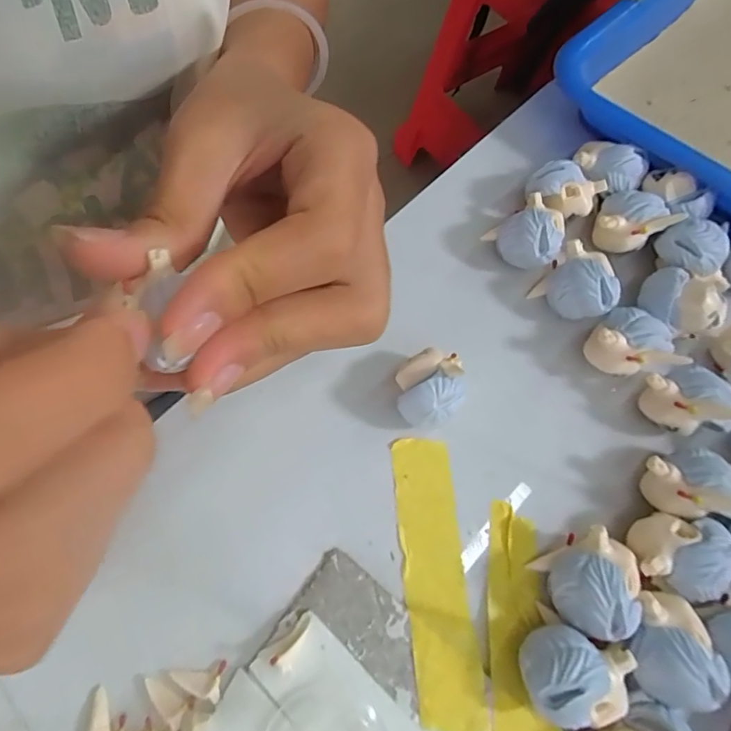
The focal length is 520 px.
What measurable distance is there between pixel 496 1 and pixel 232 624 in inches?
35.95

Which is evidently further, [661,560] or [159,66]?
[159,66]

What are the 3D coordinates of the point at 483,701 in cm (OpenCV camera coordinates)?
(3.3, 9.5, 16.6)

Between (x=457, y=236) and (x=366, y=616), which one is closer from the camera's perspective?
(x=366, y=616)

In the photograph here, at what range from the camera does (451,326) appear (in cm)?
21.2

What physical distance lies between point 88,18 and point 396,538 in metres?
0.215

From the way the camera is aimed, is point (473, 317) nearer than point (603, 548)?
No

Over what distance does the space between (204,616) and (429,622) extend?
0.232ft

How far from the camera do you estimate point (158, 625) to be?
0.170 m

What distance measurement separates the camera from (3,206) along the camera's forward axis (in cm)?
19.3

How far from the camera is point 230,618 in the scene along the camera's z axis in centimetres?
17.2

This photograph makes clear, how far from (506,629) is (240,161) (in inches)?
6.39

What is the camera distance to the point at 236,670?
0.165 meters

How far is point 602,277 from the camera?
0.644 ft

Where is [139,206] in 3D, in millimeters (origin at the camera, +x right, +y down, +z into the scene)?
(-115, -81, 247)

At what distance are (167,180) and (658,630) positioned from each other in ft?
0.606

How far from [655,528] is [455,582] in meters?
0.063

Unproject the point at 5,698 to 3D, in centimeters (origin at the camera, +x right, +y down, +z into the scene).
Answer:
(-10.8, 9.8, 15.8)

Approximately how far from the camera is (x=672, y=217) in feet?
0.676

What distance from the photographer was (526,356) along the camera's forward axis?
207 millimetres

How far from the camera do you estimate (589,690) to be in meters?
0.153
